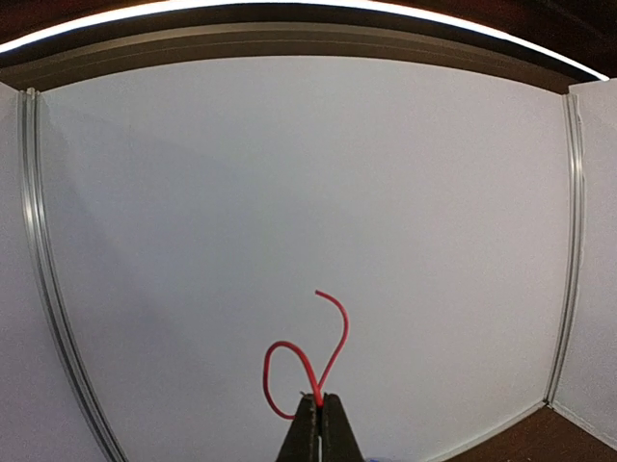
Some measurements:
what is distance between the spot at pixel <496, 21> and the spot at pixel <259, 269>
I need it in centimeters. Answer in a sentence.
It comes to 304.7 cm.

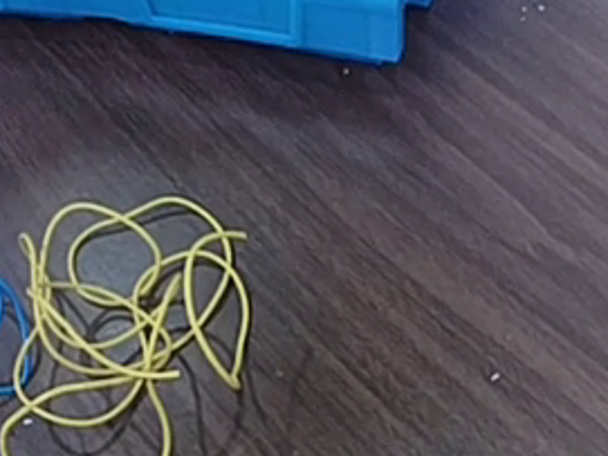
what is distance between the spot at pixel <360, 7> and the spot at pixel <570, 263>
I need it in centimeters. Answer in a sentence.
It comes to 12.1 cm.

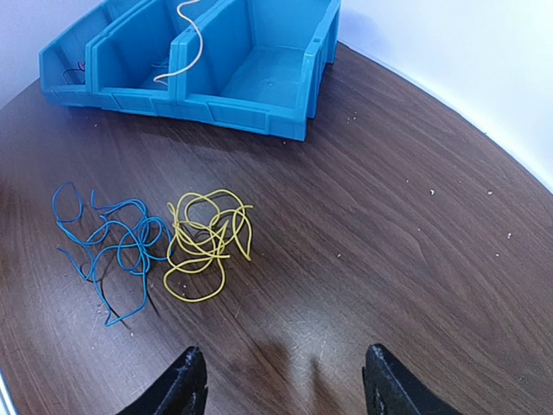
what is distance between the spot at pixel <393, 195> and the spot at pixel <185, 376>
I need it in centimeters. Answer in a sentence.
It comes to 28.2 cm.

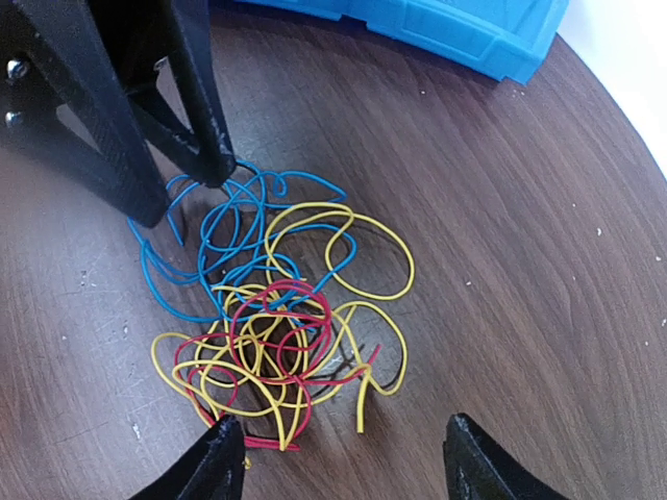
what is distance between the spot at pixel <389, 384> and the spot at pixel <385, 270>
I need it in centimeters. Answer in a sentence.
It comes to 6.7 cm.

